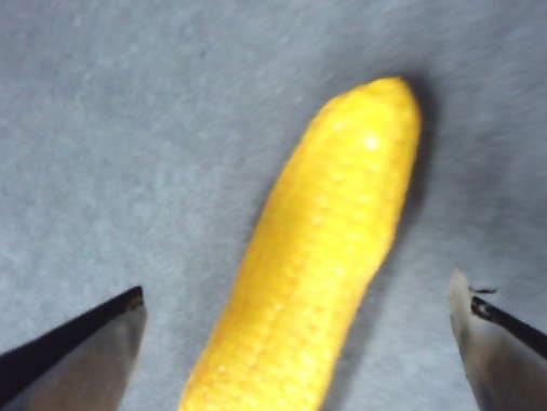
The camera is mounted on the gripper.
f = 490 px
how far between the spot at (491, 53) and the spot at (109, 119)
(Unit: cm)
About 13.1 centimetres apart.
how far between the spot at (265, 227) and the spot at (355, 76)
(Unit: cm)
About 5.9 centimetres apart.
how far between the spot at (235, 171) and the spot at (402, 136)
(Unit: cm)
About 6.1 centimetres apart.
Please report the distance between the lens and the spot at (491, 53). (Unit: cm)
Its depth is about 15.0 centimetres.
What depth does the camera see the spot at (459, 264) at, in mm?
It's about 156 millimetres away.
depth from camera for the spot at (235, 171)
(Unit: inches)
Roughly 6.7 inches.
